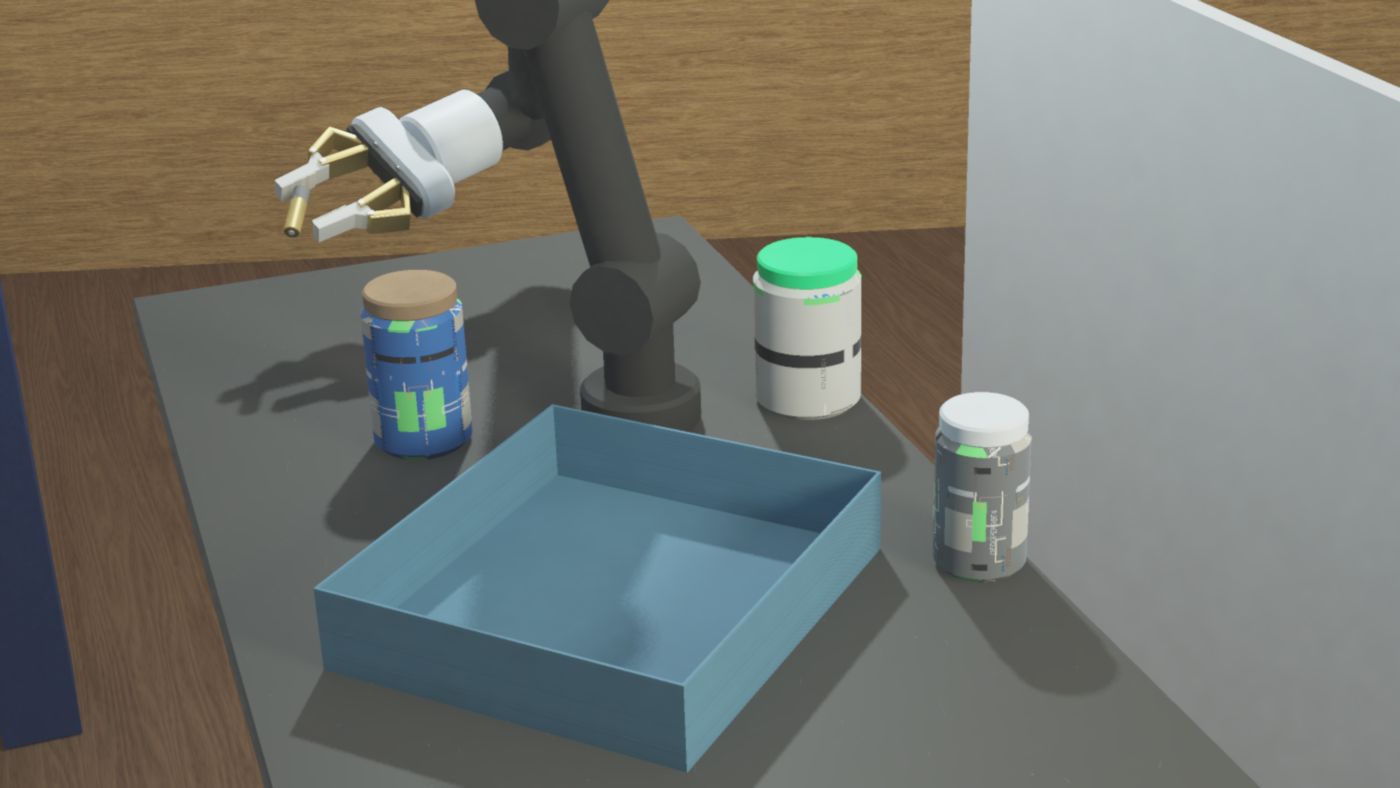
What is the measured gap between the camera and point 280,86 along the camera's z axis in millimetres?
4264

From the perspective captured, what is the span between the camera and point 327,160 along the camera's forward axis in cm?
182.3

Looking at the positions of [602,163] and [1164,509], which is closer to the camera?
[602,163]

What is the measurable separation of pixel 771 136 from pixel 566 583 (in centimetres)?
298.9

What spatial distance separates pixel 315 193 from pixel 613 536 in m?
2.977

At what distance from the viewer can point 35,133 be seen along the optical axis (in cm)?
427.5

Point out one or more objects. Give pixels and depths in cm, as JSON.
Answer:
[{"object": "bin", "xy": [604, 582], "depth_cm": 147.3}]

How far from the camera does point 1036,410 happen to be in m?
2.194

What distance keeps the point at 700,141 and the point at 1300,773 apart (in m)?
2.741

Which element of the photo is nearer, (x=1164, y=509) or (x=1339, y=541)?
(x=1339, y=541)

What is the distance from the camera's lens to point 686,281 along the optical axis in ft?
5.453

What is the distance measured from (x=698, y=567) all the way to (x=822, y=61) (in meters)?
2.950

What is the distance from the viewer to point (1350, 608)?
1.706 meters

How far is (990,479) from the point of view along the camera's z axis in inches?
55.98

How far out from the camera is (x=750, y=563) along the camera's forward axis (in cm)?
149.1

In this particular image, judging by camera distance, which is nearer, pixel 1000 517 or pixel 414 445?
pixel 1000 517

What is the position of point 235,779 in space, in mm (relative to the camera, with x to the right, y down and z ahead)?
(-612, 508, 2737)

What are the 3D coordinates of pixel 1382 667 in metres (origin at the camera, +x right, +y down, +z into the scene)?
(0.551, 0.221, 1.677)
